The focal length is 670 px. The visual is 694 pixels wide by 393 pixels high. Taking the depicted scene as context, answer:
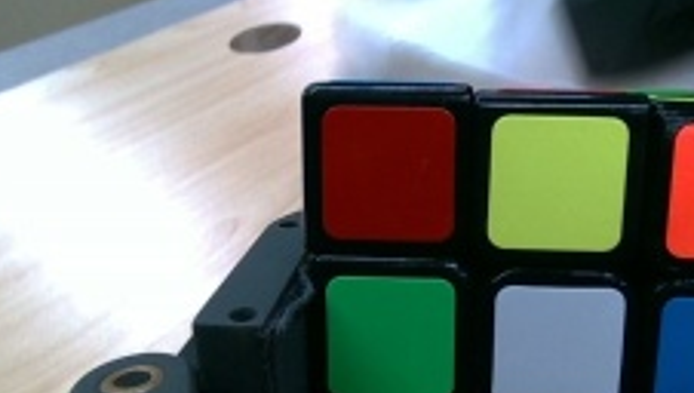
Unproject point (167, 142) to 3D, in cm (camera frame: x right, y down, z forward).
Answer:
(-9.3, -2.8, 38.0)

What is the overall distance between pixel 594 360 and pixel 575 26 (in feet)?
0.254

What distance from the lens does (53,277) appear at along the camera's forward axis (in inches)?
11.79

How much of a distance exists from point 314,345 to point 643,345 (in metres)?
0.041

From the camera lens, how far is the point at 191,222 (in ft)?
1.031

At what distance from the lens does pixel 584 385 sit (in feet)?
0.254

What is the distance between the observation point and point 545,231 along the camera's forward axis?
0.253 ft

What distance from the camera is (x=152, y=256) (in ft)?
0.983

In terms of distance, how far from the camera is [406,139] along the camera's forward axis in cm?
7.9

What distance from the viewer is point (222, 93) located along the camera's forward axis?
418 millimetres

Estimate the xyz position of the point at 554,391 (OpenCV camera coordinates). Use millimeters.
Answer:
(26, 24, 78)

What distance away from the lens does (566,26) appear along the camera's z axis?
131 millimetres

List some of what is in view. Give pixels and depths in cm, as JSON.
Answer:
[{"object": "cube", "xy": [557, 317], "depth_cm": 7.7}]

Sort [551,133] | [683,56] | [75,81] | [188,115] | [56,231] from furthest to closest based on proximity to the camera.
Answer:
[75,81], [188,115], [56,231], [683,56], [551,133]

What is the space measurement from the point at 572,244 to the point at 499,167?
13 millimetres

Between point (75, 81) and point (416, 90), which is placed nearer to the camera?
point (416, 90)

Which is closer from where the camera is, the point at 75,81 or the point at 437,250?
the point at 437,250

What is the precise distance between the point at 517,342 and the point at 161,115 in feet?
1.174
